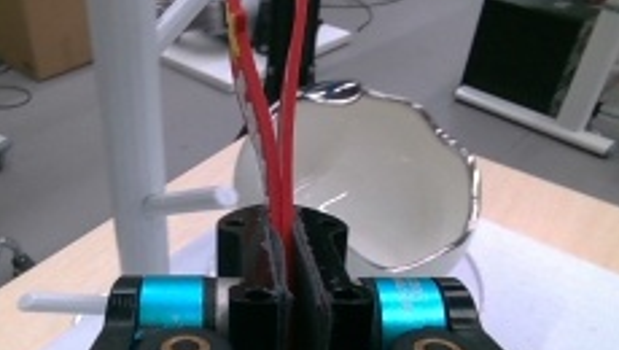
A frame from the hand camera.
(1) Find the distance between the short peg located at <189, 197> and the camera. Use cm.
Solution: 17.4
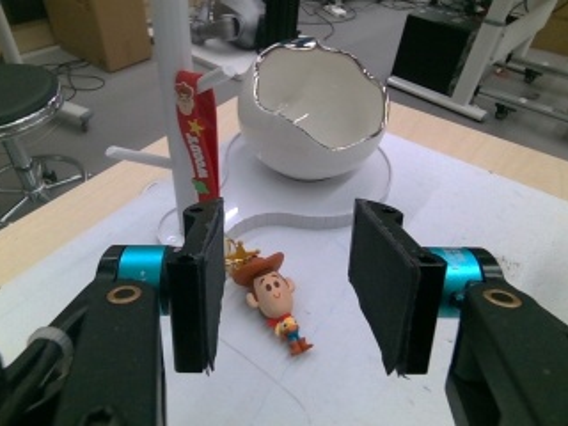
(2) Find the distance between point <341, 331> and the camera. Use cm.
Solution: 27.2
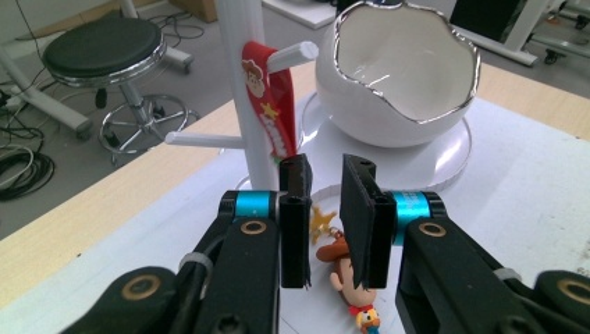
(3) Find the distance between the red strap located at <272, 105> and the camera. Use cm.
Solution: 14.2
